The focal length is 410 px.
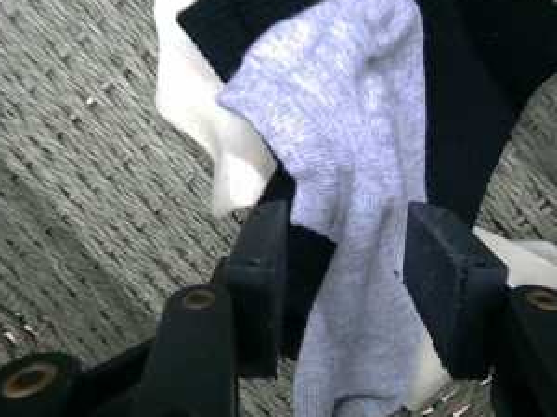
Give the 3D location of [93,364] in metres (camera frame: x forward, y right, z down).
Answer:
(0.189, -0.083, 0.071)

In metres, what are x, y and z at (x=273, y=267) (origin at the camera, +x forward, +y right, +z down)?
(0.076, -0.001, 0.011)

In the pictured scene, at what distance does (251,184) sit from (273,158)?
13mm

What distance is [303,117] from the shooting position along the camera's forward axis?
0.362 feet

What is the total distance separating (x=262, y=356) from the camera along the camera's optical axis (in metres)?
0.076

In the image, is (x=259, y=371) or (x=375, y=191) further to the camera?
(x=375, y=191)

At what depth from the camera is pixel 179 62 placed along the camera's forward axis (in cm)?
15.2

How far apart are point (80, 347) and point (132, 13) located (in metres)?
0.147

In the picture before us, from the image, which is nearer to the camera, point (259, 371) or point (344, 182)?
point (259, 371)

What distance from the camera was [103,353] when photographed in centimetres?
18.7

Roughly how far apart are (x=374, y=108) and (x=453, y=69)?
2.04 inches

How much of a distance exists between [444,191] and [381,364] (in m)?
0.065

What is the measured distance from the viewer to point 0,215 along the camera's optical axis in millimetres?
184

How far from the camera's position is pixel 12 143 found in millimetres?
180

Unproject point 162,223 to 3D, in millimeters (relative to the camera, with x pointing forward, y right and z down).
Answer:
(178, -49, 6)

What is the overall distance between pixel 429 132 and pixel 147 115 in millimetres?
114

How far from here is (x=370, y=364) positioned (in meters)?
0.133

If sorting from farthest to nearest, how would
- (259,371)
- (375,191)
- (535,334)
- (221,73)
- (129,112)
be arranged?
(129,112) > (221,73) > (375,191) > (259,371) > (535,334)

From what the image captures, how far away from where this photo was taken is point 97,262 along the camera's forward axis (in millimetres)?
182

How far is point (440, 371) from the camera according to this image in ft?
0.497

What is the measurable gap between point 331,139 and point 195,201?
8.4 centimetres

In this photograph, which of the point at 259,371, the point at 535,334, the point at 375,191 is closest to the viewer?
the point at 535,334
